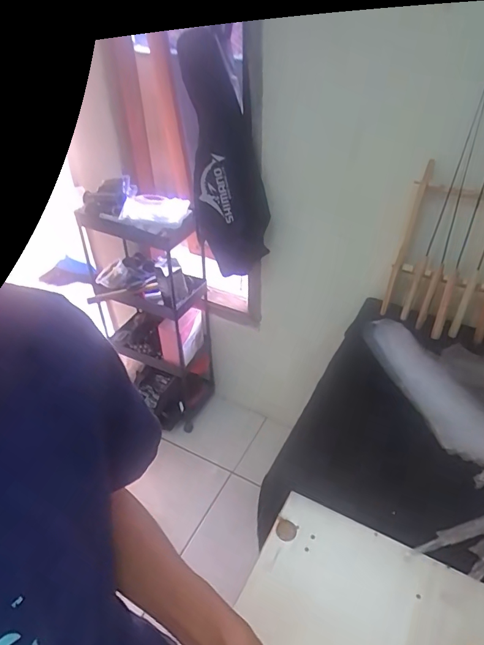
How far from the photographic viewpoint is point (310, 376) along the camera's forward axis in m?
1.602

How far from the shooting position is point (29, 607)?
0.800ft

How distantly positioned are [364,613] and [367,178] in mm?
838

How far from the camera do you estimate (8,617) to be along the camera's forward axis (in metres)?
0.234

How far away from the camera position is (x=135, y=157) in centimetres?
132.2

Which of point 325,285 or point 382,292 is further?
point 325,285

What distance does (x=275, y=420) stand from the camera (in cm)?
172.9

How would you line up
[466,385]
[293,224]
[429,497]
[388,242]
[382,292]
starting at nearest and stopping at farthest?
[429,497] → [466,385] → [388,242] → [382,292] → [293,224]

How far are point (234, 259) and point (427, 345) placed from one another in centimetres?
51.3

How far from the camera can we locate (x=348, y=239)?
1167mm

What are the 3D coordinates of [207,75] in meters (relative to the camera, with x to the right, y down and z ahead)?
(-0.077, -0.552, 0.989)

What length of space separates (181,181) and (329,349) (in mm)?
756

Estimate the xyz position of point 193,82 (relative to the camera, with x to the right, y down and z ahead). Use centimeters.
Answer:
(-11.2, -55.1, 101.3)

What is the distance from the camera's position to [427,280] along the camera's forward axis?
1033 mm

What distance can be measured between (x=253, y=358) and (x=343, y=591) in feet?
3.500

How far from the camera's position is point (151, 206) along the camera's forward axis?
1.274 meters

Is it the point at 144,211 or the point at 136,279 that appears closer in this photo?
the point at 144,211

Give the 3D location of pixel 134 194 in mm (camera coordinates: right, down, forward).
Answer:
(-309, -367, 1270)

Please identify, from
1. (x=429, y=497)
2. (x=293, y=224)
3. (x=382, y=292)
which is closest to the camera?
(x=429, y=497)

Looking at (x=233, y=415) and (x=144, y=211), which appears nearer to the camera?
(x=144, y=211)

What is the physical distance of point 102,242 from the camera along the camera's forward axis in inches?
56.53

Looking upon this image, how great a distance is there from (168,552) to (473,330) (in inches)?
37.29

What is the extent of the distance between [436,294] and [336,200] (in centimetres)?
34.7
